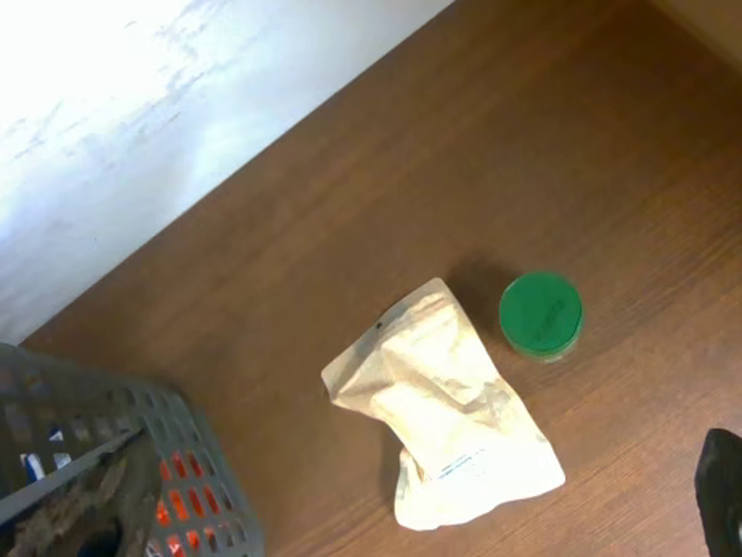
1. In the real world, how wide is the green-lidded jar, in cm? Just the number.
6.4
2. Using depth, how far is the green-lidded jar seen at x=542, y=307 from the basket seen at x=24, y=410, in cm? Just the number.
35.7
3. Need the farther of the basket and the green-lidded jar from the camera.
green-lidded jar
